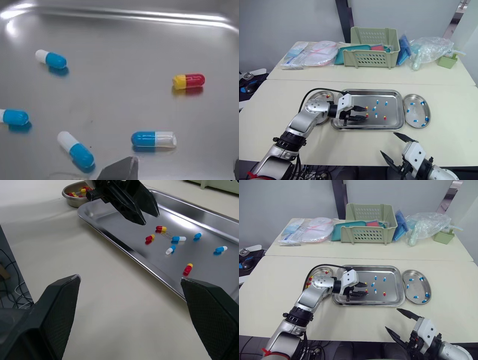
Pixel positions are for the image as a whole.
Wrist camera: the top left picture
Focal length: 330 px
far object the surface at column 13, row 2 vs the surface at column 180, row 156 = surface at column 13, row 2
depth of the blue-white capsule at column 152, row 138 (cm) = 15.3
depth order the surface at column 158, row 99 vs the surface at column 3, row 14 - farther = surface at column 3, row 14
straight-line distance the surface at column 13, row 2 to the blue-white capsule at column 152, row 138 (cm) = 14.1
